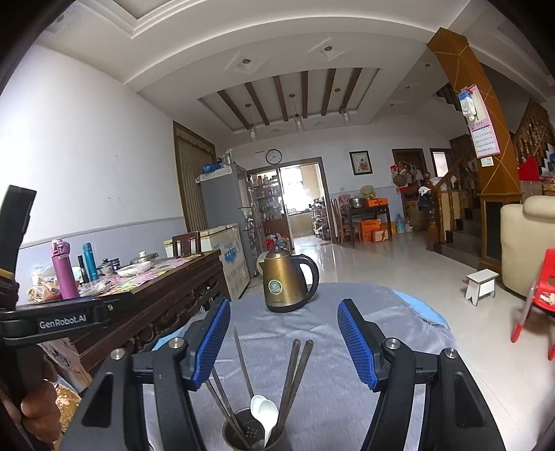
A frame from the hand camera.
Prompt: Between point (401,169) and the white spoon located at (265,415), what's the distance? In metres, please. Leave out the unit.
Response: 5.38

